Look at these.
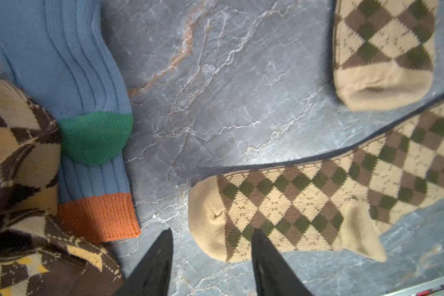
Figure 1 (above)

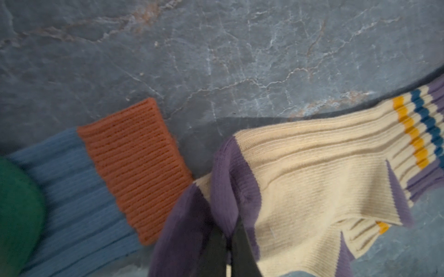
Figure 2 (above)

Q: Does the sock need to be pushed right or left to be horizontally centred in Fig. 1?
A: left
